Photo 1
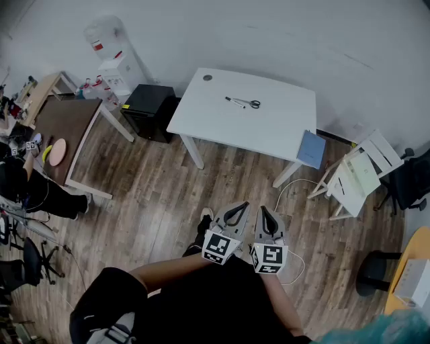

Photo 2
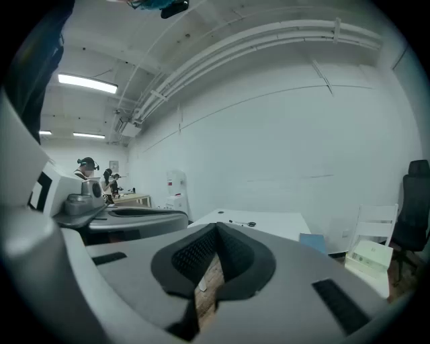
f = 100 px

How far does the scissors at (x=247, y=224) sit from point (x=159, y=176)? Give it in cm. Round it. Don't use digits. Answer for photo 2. Two hundred thirty-two centimetres
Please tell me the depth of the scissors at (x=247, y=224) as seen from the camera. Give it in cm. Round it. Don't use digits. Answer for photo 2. Seventy-five centimetres
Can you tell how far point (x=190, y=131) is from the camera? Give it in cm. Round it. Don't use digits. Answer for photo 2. One hundred seventy-four centimetres
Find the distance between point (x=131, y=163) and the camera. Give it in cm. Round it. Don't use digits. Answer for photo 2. Three hundred seventy centimetres
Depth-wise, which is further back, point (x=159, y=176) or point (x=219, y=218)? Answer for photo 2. Point (x=159, y=176)
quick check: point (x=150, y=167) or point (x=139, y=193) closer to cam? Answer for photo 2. Point (x=150, y=167)
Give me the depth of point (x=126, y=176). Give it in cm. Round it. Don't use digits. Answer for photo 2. Four hundred twelve centimetres
